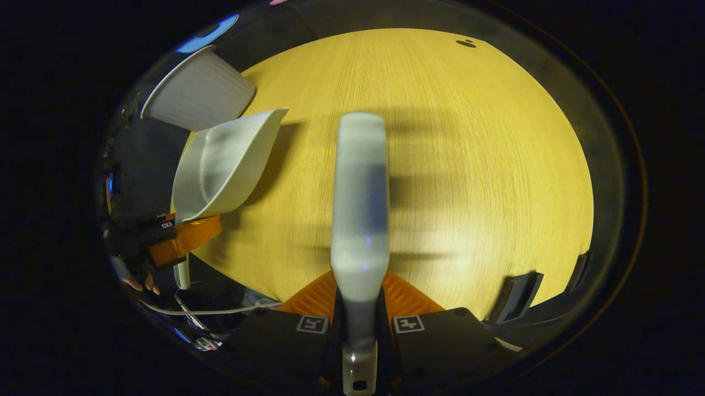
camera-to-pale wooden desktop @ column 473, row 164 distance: 155 millimeters.
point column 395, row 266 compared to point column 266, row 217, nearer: Point column 395, row 266.
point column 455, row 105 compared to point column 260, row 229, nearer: Point column 455, row 105.
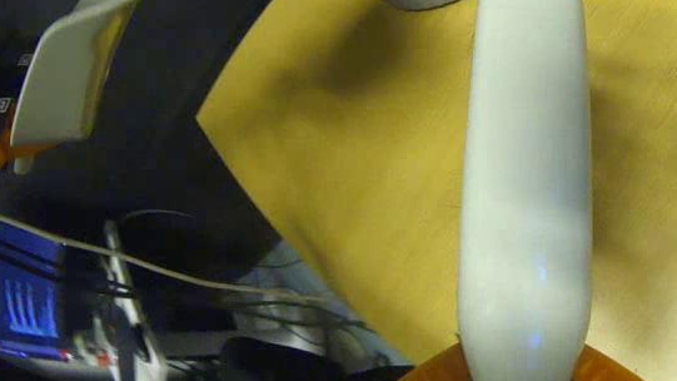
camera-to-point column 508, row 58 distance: 92 millimeters.
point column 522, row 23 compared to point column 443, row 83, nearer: Point column 522, row 23.
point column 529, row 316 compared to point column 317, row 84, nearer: Point column 529, row 316.
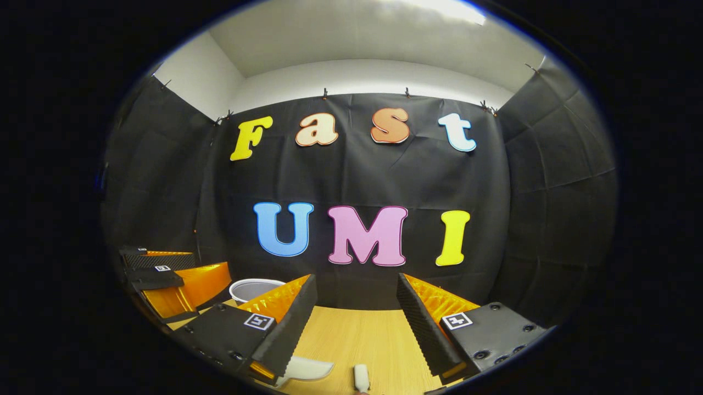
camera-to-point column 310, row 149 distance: 804 millimeters.
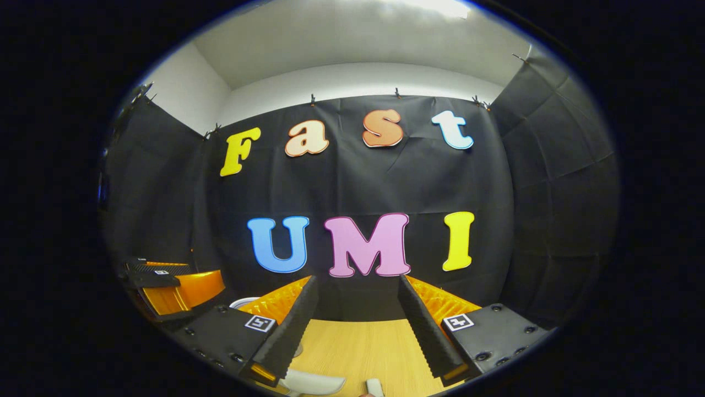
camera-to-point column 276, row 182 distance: 517 millimeters.
